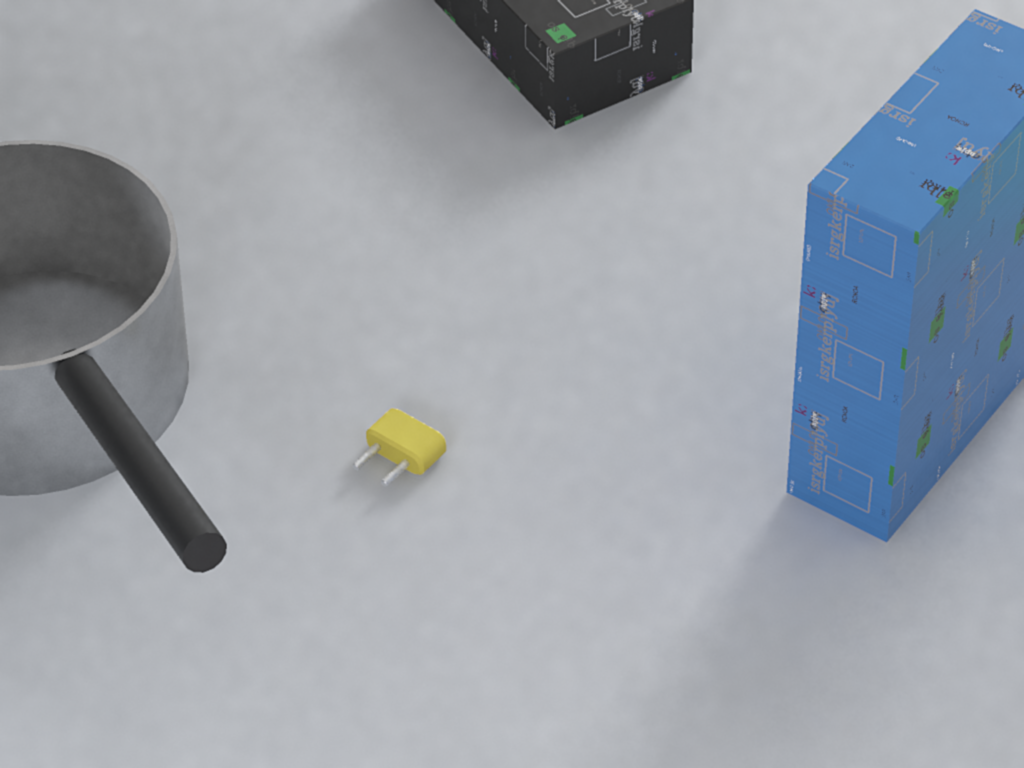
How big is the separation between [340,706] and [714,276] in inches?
13.83

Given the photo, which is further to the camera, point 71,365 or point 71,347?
point 71,347

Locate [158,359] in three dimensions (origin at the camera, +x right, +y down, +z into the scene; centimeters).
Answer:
(-18.0, -1.3, 158.4)

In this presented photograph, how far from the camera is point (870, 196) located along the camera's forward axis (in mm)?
1423

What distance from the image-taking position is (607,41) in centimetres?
175.7

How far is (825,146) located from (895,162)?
0.330 m

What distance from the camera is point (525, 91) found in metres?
1.795

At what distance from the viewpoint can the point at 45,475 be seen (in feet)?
5.195

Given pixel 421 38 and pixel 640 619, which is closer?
pixel 640 619

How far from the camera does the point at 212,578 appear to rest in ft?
5.092

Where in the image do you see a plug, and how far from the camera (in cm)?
(402, 444), 159.1 cm

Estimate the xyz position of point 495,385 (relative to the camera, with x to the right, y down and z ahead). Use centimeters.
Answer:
(-0.9, 0.1, 164.1)

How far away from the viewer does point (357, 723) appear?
1488 millimetres

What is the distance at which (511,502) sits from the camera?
1.584 meters

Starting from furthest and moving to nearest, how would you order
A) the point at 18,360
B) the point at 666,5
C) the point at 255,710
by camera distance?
the point at 666,5 → the point at 18,360 → the point at 255,710

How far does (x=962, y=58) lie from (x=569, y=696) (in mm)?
360

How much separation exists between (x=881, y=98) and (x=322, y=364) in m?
0.378

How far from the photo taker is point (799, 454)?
155.9 centimetres
